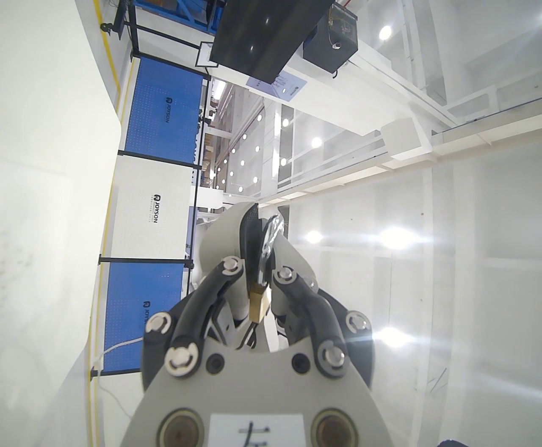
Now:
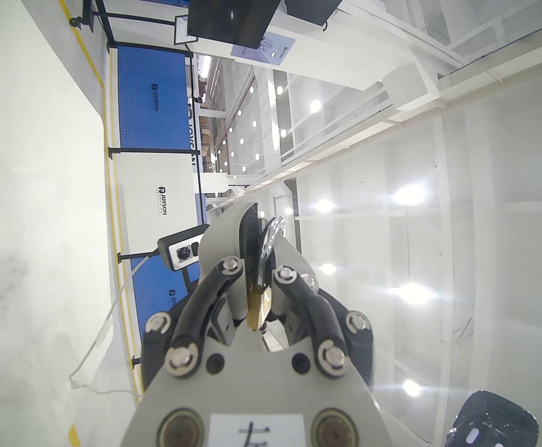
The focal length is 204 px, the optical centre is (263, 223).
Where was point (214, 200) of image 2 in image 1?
[205, 215]
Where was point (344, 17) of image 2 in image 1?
[353, 69]
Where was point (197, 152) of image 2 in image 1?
[199, 167]
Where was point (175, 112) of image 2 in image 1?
[185, 127]
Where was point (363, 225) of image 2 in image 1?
[349, 261]
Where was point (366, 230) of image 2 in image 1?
[352, 267]
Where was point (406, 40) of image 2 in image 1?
[406, 97]
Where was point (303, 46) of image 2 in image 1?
[313, 88]
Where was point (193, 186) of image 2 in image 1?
[189, 199]
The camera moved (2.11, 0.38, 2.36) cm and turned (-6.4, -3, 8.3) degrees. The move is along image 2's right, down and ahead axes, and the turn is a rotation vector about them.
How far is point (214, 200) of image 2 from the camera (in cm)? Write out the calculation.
Match in image 1: (205, 215)
Lens distortion: small
Without the rotation = (205, 215) rotated by (6.4, 3, -8.3) degrees = (214, 200)
Disparity in x = 214 - 214 = 0 px, too small to triangulate
Depth ~ 919.6 cm
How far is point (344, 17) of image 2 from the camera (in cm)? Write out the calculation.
Match in image 1: (353, 69)
Lens distortion: too large to triangulate
Depth ~ 268.9 cm
